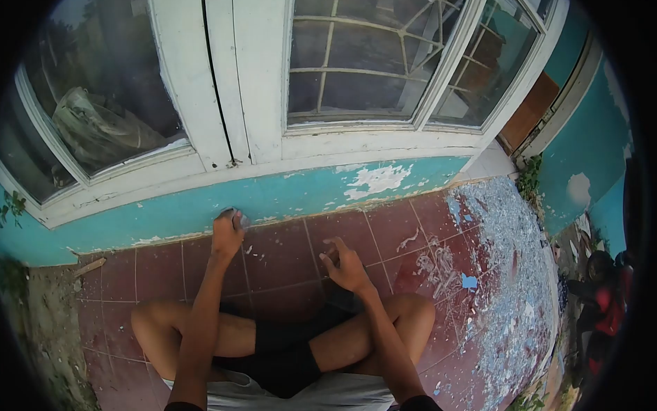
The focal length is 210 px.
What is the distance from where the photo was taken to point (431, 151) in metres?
0.52

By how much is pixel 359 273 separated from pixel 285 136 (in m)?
0.30

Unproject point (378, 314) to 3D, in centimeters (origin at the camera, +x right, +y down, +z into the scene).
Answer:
(10.1, 21.0, 36.9)

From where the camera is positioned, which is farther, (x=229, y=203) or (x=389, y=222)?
(x=389, y=222)

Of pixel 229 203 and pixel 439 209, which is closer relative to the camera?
pixel 229 203

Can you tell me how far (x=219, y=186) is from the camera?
1.354 feet

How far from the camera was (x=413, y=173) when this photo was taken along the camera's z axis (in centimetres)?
60.0

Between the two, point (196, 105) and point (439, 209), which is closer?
point (196, 105)

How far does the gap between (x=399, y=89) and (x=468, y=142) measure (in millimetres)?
261

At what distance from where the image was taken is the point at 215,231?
42.7 centimetres

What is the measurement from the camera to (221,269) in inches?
15.35

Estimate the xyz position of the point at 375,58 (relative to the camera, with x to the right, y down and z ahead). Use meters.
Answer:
(0.407, -1.195, 1.420)

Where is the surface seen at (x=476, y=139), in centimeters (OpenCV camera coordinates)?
(46.4, -20.3, 52.5)

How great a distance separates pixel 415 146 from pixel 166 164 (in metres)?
0.54

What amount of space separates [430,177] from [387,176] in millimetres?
200

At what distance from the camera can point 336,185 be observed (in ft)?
1.78

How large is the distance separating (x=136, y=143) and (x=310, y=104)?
1.366ft

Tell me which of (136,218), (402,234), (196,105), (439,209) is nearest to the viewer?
(196,105)

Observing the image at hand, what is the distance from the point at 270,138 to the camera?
0.34 metres

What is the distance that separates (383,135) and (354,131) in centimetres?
7.0

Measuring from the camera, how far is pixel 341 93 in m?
0.54

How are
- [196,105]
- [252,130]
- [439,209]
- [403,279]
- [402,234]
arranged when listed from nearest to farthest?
[196,105] → [252,130] → [403,279] → [402,234] → [439,209]

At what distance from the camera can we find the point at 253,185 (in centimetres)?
44.2
